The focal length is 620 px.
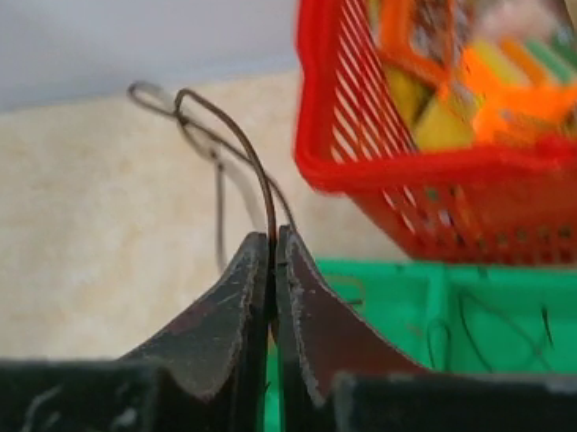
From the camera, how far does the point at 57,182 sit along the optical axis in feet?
2.60

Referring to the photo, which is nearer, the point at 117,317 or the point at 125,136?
the point at 117,317

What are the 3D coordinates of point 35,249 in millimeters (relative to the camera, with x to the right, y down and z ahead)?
(-307, 40, 754)

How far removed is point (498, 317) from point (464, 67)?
20.9 cm

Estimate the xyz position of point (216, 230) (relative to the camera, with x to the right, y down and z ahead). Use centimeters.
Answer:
(-7.7, 1.5, 67.0)

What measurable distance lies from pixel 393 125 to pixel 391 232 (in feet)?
0.35

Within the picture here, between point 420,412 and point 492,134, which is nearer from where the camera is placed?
point 420,412

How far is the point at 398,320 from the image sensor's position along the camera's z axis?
54.7 cm

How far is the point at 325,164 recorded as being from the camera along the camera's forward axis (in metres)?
0.36

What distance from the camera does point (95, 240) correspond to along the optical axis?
0.72 meters

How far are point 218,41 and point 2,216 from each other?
14.26 inches

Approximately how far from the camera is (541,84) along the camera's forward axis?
17.93 inches

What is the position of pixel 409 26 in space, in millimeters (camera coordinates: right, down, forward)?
(102, -160, 507)

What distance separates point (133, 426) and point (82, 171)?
0.80m

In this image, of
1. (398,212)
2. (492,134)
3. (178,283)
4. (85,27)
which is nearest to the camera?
(398,212)

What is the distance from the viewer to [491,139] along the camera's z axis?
46.4 centimetres

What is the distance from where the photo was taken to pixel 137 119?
795 millimetres

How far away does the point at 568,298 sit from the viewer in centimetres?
46.1

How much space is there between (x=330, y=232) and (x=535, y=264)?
0.642 ft

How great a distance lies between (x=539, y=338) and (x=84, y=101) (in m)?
0.65

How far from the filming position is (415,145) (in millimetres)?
550

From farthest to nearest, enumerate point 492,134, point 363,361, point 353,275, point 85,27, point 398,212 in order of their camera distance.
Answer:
point 85,27 > point 353,275 > point 492,134 > point 398,212 > point 363,361

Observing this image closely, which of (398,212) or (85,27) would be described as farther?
(85,27)
